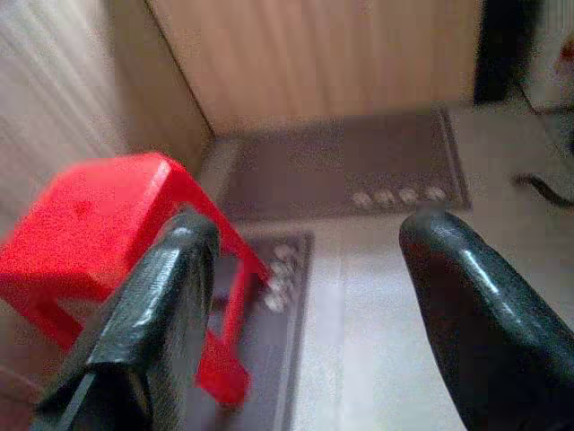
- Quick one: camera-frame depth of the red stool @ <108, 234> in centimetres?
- 53.2 cm
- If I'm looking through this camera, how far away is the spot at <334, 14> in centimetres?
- 103.3 cm
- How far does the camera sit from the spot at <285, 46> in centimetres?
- 113.7 cm
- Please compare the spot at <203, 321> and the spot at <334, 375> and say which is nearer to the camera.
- The spot at <203, 321>
